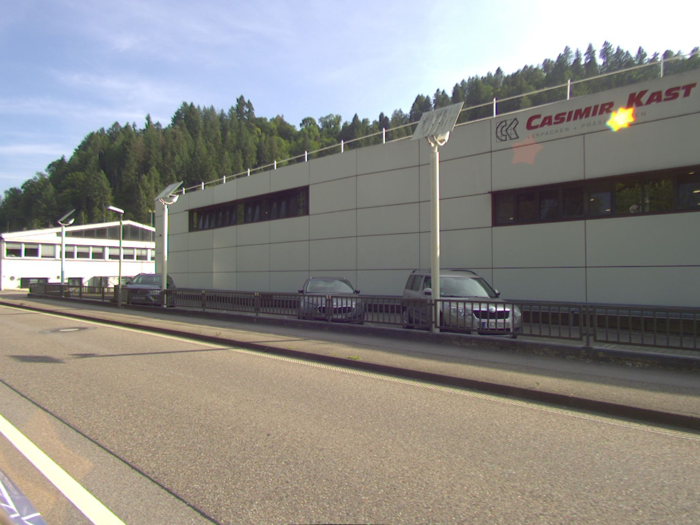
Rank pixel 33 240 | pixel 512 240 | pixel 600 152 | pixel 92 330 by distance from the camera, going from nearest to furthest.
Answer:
pixel 92 330, pixel 600 152, pixel 512 240, pixel 33 240

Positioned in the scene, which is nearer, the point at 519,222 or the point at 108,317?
the point at 108,317

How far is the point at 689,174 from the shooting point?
12.3m

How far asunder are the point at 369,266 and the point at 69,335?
11.5 metres

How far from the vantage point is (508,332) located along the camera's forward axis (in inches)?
282

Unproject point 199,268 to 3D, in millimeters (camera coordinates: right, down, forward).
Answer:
(-9776, 368, 28174)

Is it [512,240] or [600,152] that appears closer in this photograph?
[600,152]

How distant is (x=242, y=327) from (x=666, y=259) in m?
11.8

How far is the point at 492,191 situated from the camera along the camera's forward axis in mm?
15664

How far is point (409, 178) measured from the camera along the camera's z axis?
18.0 metres

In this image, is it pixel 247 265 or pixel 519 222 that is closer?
pixel 519 222

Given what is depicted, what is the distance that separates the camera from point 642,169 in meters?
12.9

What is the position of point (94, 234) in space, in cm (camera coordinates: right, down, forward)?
(-2711, -293, 4585)

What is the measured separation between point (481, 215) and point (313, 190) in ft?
28.0

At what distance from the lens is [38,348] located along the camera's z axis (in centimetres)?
843

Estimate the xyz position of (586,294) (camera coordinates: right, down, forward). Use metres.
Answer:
(7.37, 0.96, 13.72)

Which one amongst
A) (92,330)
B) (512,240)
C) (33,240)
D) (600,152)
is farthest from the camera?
(33,240)

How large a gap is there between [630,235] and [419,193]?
7.43 m

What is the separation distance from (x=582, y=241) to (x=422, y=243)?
18.9 feet

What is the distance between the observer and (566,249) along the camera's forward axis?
14.2 m

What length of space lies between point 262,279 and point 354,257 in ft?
21.3

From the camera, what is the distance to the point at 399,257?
59.4 feet

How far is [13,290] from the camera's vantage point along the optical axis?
1382 inches
